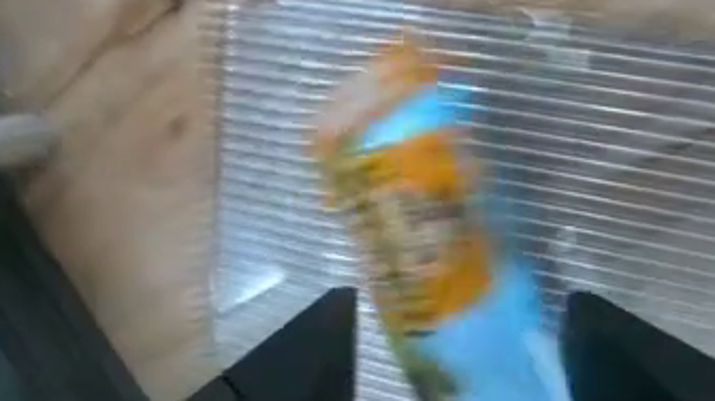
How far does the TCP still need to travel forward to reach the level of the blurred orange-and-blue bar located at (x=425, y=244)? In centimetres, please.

1 cm

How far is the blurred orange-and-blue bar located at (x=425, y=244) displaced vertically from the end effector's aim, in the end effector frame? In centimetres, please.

1 cm up

